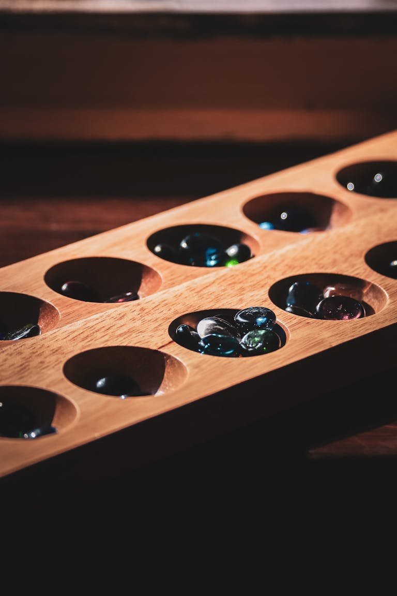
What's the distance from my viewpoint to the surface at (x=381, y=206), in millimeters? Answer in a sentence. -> The depth of the surface at (x=381, y=206) is 563 millimetres.
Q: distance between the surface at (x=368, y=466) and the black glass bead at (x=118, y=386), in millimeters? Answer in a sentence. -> The actual distance between the surface at (x=368, y=466) and the black glass bead at (x=118, y=386) is close to 99 millimetres.
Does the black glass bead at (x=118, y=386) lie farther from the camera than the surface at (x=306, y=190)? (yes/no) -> no
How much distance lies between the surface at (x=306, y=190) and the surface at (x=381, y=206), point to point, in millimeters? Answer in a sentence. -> The 3D distance between the surface at (x=306, y=190) and the surface at (x=381, y=206) comes to 40 millimetres.
